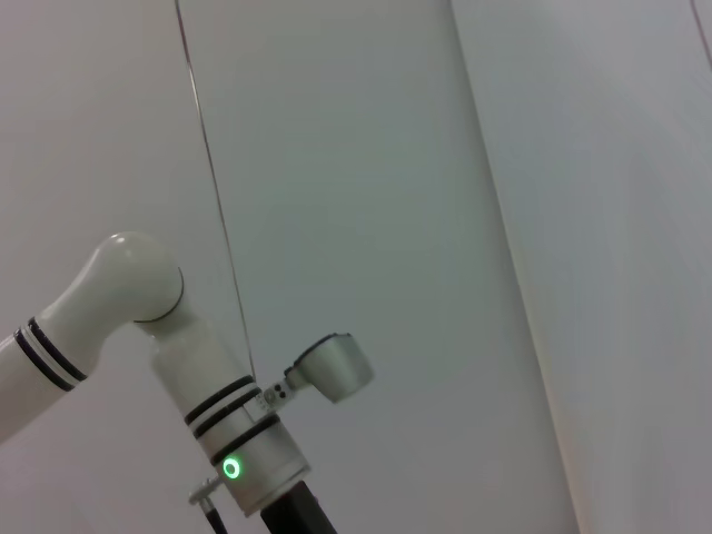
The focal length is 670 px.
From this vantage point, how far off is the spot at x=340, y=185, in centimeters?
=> Estimated at 94.2 centimeters.
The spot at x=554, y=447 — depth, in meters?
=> Looks like 0.978 meters.
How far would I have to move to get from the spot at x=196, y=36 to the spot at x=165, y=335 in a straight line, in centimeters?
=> About 53.5 centimeters.
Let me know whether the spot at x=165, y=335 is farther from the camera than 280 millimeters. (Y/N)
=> Y
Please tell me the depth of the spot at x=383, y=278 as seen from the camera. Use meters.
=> Its depth is about 0.944 meters.
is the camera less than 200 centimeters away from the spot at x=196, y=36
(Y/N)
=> Y
